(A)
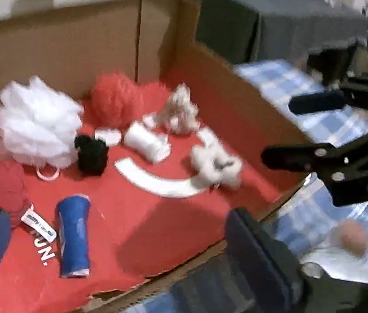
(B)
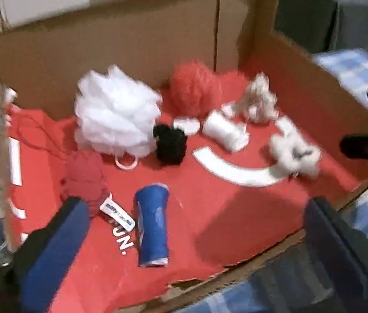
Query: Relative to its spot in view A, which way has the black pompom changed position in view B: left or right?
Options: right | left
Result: right
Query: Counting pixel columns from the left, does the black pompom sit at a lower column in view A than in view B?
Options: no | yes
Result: yes
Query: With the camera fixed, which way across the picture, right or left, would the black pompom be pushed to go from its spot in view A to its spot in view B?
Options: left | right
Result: right
